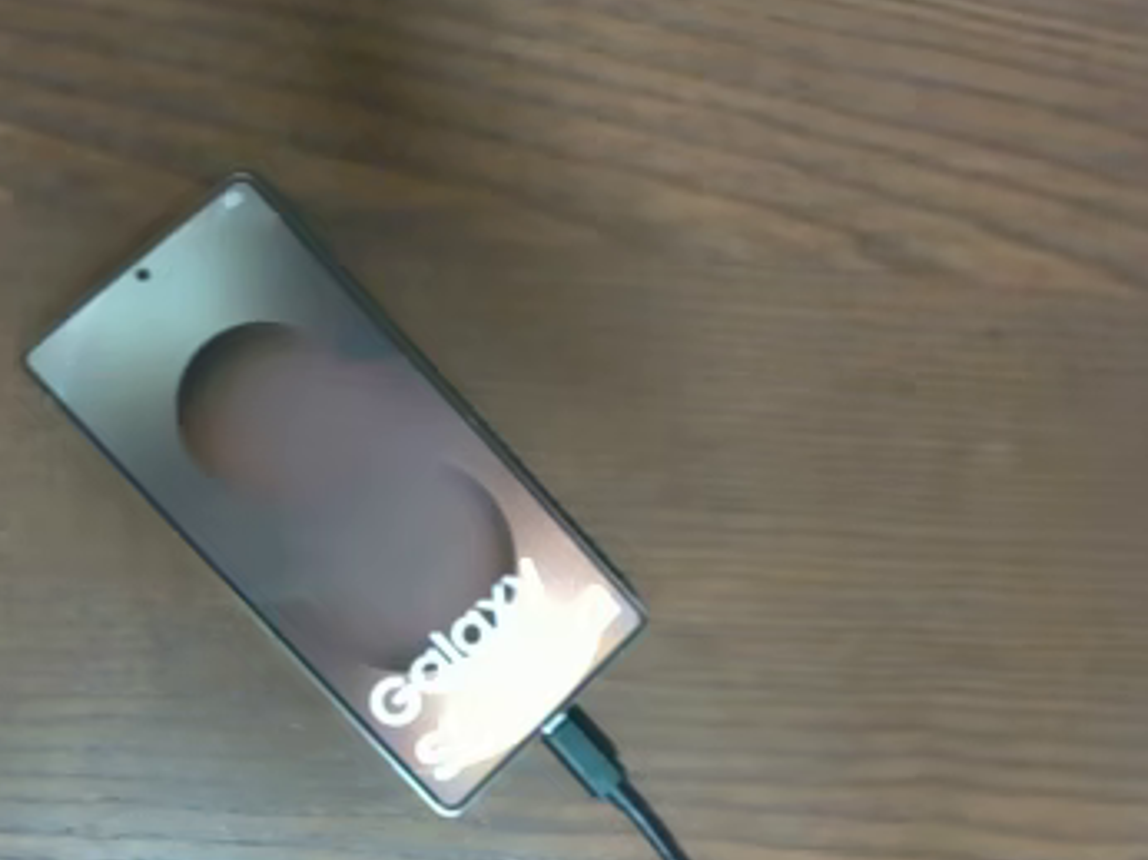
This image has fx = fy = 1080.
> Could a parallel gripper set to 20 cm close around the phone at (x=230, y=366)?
yes
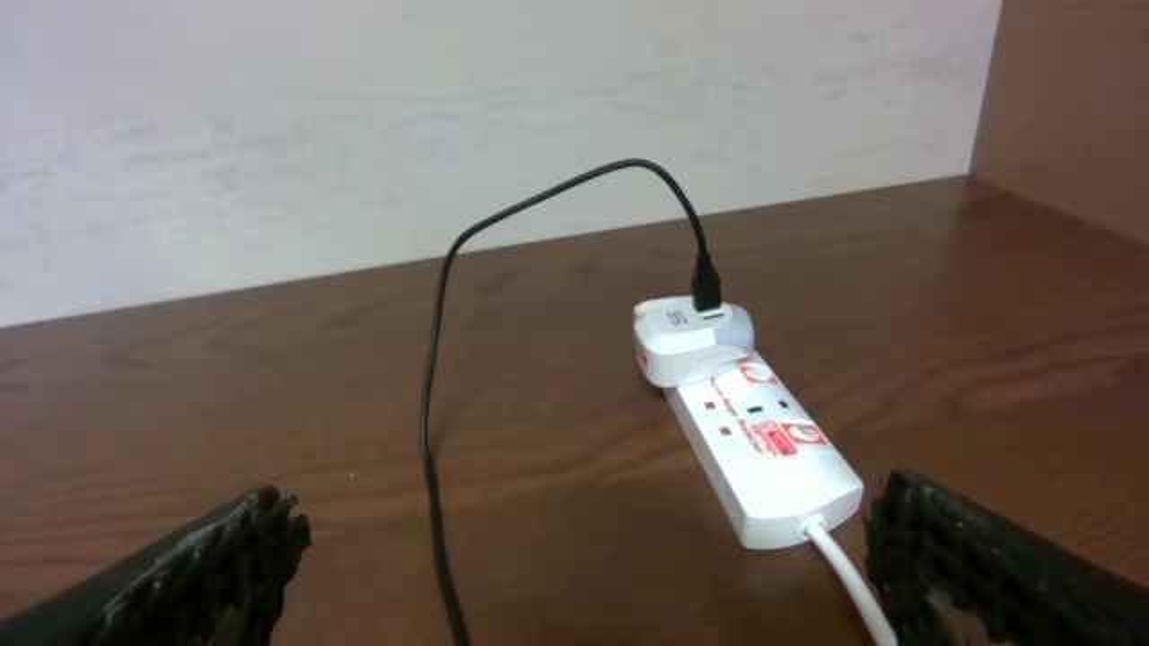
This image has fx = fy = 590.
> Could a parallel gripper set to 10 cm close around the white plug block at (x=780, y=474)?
yes
